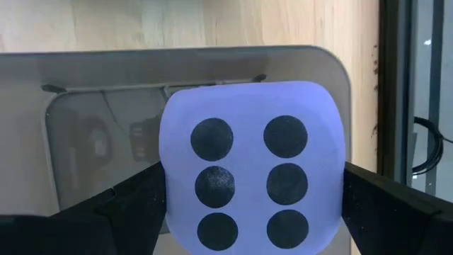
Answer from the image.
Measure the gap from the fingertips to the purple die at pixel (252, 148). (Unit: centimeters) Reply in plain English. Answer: My estimate: 2.5 cm.
